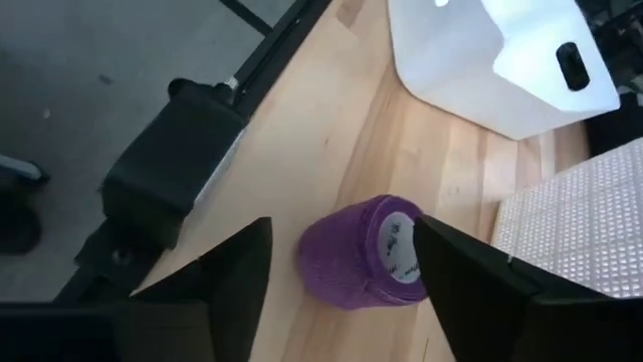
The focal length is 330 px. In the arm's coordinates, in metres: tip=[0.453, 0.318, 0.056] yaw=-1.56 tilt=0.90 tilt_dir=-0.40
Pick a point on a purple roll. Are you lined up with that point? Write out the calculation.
Purple roll: at (363, 250)
Spot straight below the gripper: (282, 268)
Error right in the image ≈ 0.013 m
Error up in the image ≈ -0.001 m
Image right, in the arm's axes = (cos(yaw), sin(yaw)) = (cos(-1.56), sin(-1.56)) = (0.011, -1.000)
Image up, in the arm's axes = (-sin(yaw), cos(yaw)) = (1.000, 0.011)
Move = error right × image right + error up × image up = 0.013 × (0.011, -1.000) + (-0.001) × (1.000, 0.011) = (-0.001, -0.013) m
New position = tip + move = (0.453, 0.318) + (-0.001, -0.013) = (0.452, 0.305) m
Distance to move = √((-0.001)² + (-0.013)²) = 0.013 m
Lined up (within 0.02 m)? 0.013 < 0.02, so yes
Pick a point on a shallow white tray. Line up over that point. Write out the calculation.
Shallow white tray: at (491, 60)
Spot straight below the gripper: (282, 268)
Error right in the image ≈ 0.118 m
Error up in the image ≈ 0.135 m
Image right, in the arm's axes = (cos(yaw), sin(yaw)) = (cos(-1.56), sin(-1.56)) = (0.011, -1.000)
Image up, in the arm's axes = (-sin(yaw), cos(yaw)) = (1.000, 0.011)
Move = error right × image right + error up × image up = 0.118 × (0.011, -1.000) + 0.135 × (1.000, 0.011) = (0.136, -0.117) m
New position = tip + move = (0.453, 0.318) + (0.136, -0.117) = (0.589, 0.201) m
Distance to move = √(0.136² + (-0.117)²) = 0.179 m
Lined up to begin with (within 0.02 m)? 0.179 ≥ 0.02, so no
